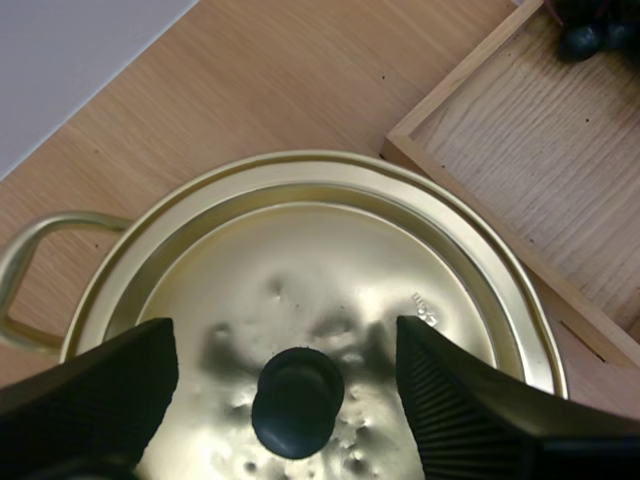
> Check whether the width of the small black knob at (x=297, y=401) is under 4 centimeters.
Yes
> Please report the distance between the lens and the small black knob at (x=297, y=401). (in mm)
~103 millimeters
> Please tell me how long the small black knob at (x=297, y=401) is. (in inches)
~1.3 inches
